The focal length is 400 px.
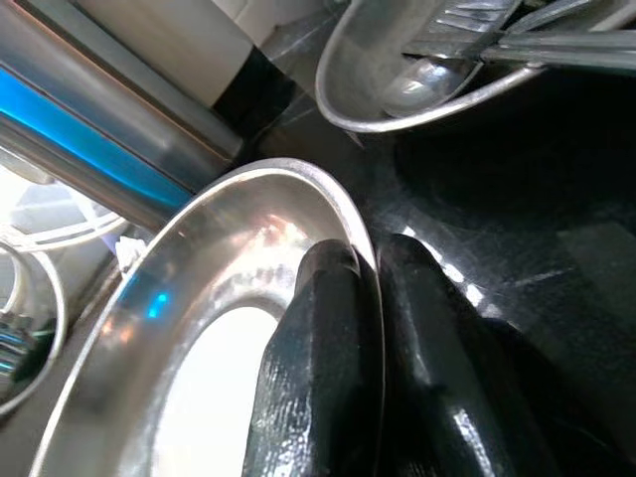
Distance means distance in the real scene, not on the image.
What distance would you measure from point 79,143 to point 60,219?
0.24 metres

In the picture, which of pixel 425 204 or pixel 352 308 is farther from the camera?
pixel 425 204

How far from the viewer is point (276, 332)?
68 millimetres

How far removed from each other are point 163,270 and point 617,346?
19.9 centimetres

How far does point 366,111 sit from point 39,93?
200 mm

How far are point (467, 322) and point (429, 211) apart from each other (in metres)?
0.08

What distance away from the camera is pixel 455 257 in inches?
4.88

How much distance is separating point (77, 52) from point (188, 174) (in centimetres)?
9.7

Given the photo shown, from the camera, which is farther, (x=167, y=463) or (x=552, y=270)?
(x=167, y=463)

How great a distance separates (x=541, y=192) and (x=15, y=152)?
0.30 metres

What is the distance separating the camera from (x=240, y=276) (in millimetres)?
188

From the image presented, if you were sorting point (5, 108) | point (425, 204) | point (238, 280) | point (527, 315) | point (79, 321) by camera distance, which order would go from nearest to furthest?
1. point (527, 315)
2. point (425, 204)
3. point (238, 280)
4. point (5, 108)
5. point (79, 321)

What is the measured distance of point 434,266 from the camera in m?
0.08

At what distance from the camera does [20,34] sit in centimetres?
22.1

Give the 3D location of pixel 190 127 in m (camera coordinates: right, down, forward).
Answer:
(-0.088, -0.073, 0.278)

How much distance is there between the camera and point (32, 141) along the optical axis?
0.25 m

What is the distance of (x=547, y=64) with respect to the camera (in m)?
0.09

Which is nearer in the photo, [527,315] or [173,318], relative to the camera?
[527,315]

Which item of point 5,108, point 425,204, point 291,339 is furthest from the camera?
point 5,108

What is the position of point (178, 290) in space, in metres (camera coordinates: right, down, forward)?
(-0.073, 0.031, 0.211)

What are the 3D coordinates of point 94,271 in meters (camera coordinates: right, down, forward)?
(-0.278, 0.050, 0.497)

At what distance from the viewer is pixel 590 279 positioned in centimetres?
9.2

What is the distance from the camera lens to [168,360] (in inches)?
7.95
